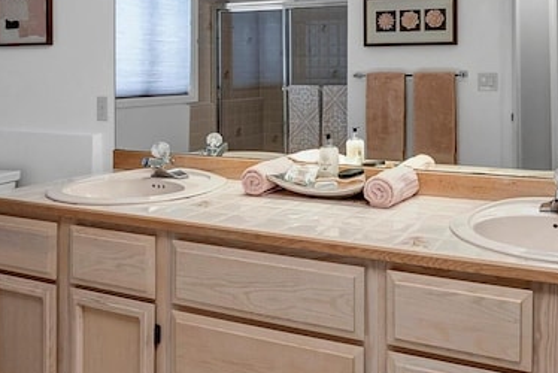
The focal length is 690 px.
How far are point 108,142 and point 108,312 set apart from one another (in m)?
1.04

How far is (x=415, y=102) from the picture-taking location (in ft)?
7.43

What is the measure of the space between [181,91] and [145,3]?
40cm

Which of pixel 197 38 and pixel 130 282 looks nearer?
pixel 130 282

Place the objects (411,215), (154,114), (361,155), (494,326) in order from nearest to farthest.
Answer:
(494,326) < (411,215) < (361,155) < (154,114)

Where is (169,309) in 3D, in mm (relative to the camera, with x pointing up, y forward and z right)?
(-350, 1965, -312)

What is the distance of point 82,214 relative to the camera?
6.85ft

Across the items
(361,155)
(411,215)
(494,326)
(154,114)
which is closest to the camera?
(494,326)

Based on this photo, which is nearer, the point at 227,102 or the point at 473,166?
the point at 473,166

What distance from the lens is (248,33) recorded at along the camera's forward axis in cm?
258

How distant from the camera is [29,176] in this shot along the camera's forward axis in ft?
10.3

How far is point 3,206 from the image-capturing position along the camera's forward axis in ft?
7.40

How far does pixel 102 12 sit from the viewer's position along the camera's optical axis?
2886mm

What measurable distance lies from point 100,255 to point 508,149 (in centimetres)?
129

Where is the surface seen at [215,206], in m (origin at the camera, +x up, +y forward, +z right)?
(-0.06, 2.09, -0.19)

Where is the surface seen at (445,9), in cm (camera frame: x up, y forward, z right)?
(55, 219, 52)

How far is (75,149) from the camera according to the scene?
2.97 m

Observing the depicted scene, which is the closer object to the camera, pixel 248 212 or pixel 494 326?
pixel 494 326

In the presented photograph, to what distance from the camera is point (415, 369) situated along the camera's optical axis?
1.60 meters

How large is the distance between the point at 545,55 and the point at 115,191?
1.52 meters

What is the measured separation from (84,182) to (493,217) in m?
1.42

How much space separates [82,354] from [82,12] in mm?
1492

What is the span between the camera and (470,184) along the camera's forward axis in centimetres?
219
